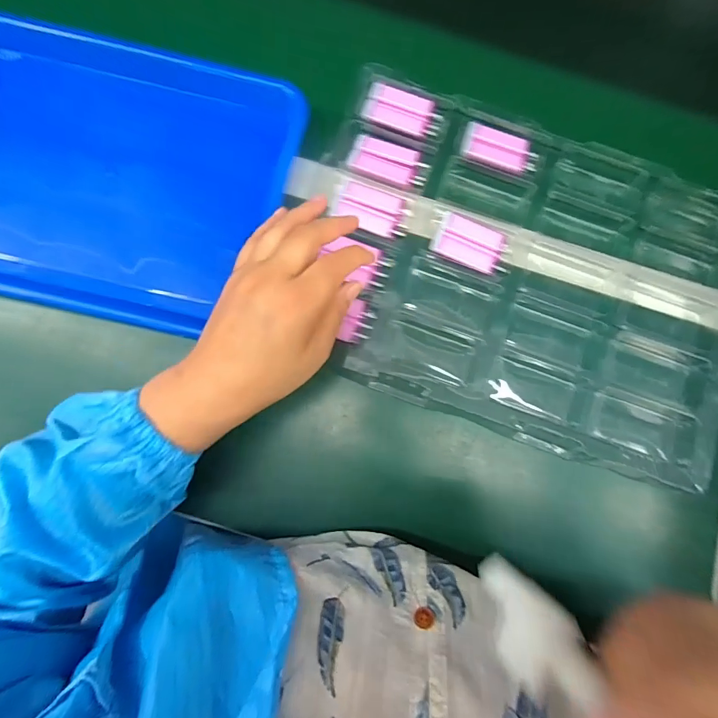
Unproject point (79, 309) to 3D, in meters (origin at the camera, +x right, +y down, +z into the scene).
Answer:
(-0.253, -0.047, 0.403)

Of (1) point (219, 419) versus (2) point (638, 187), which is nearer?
(1) point (219, 419)

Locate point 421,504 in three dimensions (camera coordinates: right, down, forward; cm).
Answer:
(7.2, 15.8, 46.2)

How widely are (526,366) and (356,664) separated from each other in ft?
0.862

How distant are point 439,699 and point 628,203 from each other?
1.441ft

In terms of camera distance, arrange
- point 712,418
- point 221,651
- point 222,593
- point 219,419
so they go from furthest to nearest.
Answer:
point 712,418
point 219,419
point 222,593
point 221,651

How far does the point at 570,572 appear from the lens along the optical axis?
1.274ft

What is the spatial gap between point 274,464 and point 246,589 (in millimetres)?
222

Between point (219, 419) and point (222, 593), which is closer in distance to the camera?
point (222, 593)

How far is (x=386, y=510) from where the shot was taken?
46.9 centimetres

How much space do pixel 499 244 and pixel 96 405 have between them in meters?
0.337

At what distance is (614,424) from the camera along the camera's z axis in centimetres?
36.2

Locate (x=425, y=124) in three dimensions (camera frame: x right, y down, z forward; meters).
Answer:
(0.067, -0.232, 0.391)

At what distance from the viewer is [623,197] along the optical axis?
390 mm

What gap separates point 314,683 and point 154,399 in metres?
0.178

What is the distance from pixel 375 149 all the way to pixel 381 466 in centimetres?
33.4

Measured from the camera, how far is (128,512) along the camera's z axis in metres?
0.286

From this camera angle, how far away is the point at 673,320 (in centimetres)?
36.8

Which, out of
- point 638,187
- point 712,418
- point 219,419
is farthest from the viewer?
point 638,187

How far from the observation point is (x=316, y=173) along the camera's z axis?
1.248 feet

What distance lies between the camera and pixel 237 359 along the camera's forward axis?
0.255 m

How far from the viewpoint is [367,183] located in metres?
0.378
